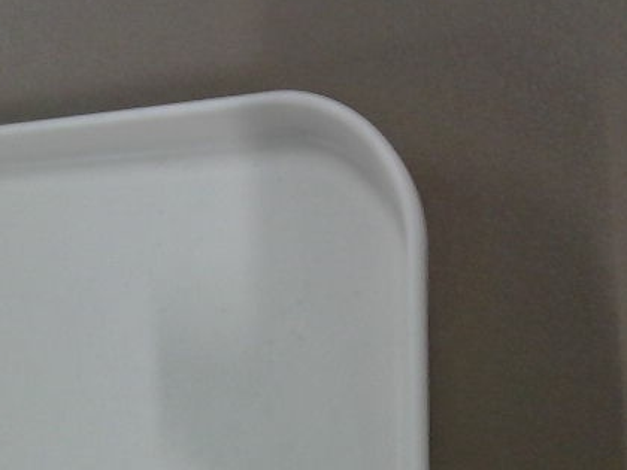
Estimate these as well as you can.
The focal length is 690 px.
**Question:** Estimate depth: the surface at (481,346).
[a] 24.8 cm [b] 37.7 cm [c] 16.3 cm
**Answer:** [c] 16.3 cm

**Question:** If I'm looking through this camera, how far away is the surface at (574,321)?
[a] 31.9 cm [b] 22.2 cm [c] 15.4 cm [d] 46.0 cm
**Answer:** [c] 15.4 cm

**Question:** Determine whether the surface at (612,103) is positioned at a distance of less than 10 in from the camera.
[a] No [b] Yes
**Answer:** [b] Yes

